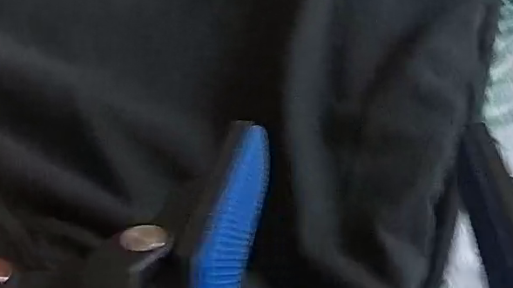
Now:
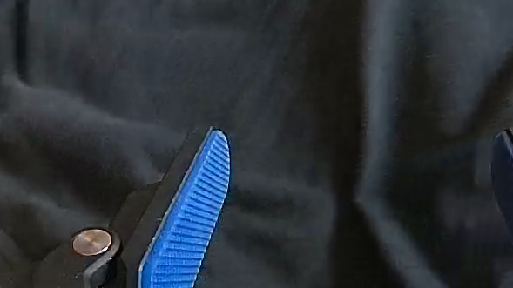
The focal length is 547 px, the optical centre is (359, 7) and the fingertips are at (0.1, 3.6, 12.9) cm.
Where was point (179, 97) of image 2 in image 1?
[122, 51]
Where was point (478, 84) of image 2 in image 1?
[380, 55]
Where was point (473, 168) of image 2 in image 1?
[365, 127]
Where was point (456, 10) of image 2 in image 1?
out of view
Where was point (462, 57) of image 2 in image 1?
[369, 31]
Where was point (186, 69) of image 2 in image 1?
[131, 27]
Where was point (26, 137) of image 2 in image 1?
out of view
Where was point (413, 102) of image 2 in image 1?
[323, 68]
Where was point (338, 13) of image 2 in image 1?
out of view
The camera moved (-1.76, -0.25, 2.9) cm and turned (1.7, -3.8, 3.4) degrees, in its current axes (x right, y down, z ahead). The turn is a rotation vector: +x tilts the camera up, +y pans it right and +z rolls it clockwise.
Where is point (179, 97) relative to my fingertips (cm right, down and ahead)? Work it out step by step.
In image 1: (122, 51)
Lens distortion: large, but it has little effect on this depth
Without the rotation = (122, 51) rotated by (-1.7, 3.8, -3.4) degrees = (167, 79)
Shift in y = 79 - 97 = -18 px
Pixels from centre = 79 - 7 = 72 px
Depth = (focal length × move down - pixels from centre × move ahead) / shift = (547 × (-0.25) - 72 × 2.9) / (-18) = (-136.75 - 208.8) / (-18) = -345.55 / (-18) = 19.2 cm
Right of the camera ≈ -6.6 cm
Down from the camera ≈ 3.3 cm
From the fingertips = (right, down, depth) - fingertips = (-6.6, 3.3, 19.2) - (0.1, 3.6, 12.9) = (-6.7, -0.3, 6.3) cm
If I closed now, would that point be between the fingertips? no
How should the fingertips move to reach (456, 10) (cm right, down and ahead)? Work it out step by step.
In image 1: out of view, so can't triangulate
Depth by eye ≈ 20.7 cm
Right of the camera = (x - centre x) × depth / focal length = (456 - 359) × 20.7 / 547 = 3.7 cm
Down from the camera = (y - centre y) × depth / focal length = (10 - 7) × 20.7 / 547 = 0.1 cm
From the fingertips = (right, down, depth) - fingertips = (3.7, 0.1, 20.7) - (0.1, 3.6, 12.9) = (3.6, -3.5, 7.8) cm
If I closed now, would that point be between the fingertips? no
